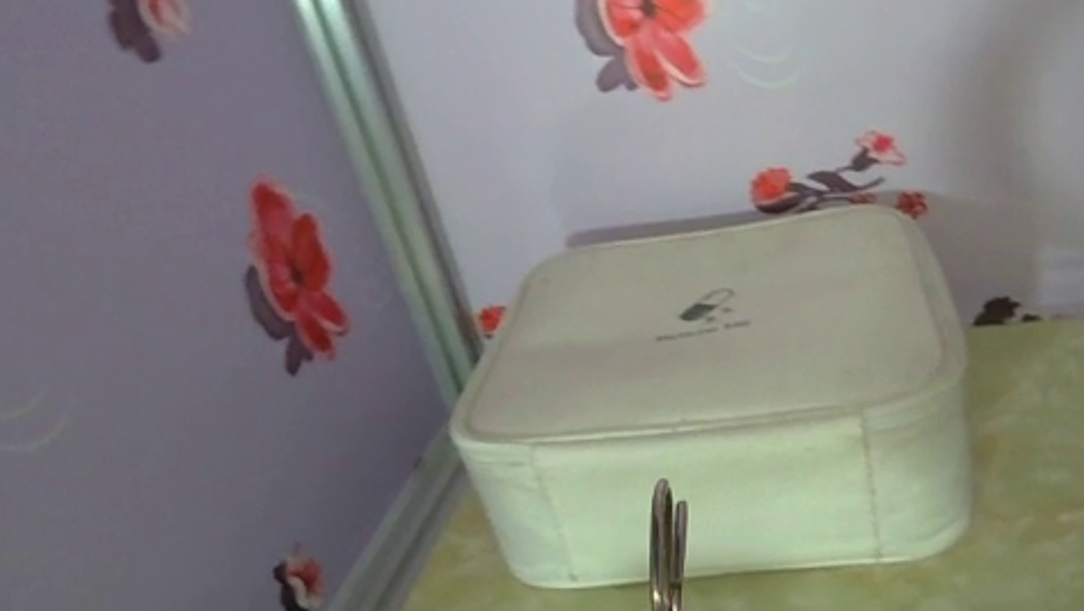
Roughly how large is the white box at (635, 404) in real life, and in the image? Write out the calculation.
Actual size ≈ 24.9 cm
Opposite edges: (452, 420), (965, 377)
Size in pixels = √((965 - 452)² + (420 - 377)²) = 515 px
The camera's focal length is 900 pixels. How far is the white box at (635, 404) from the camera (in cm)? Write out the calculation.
Depth = focal length · actual size / size in pixels = 900 · 24.9 / 515 = 43.5 cm
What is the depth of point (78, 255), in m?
0.41
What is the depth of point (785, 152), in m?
0.60
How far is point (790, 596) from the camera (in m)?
0.43
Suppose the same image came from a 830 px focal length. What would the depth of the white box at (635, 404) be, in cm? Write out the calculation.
Depth = focal length · actual size / size in pixels = 830 · 24.9 / 515 = 40.1 cm
